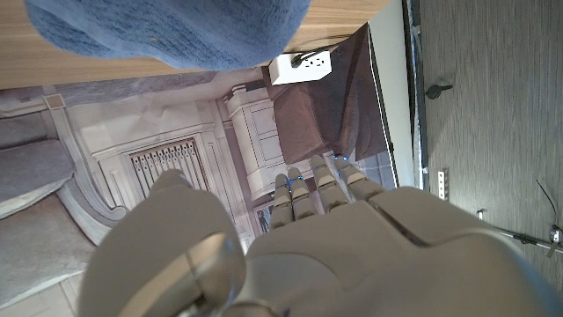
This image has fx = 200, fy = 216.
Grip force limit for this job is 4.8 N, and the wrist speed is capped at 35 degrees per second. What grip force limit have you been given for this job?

4.8 N

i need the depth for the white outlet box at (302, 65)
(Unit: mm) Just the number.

454

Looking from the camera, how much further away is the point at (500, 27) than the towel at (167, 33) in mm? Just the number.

925

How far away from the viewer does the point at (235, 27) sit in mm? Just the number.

120

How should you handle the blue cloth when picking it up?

Pinch a fold and lift gently

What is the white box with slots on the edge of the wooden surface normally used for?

Plugging in electrical devices

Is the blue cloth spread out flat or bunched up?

The blue cloth is loosely bunched up.

